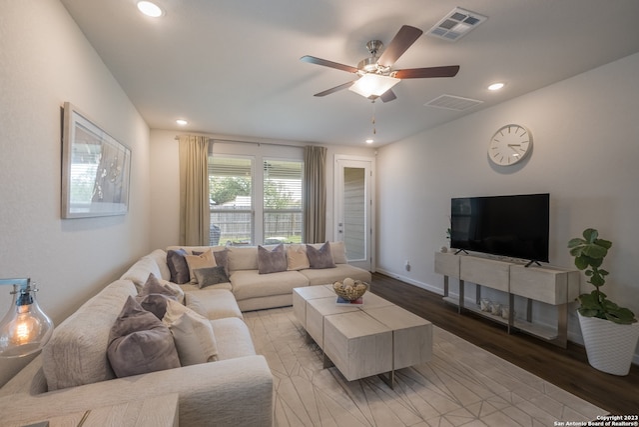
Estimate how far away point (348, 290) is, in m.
2.500
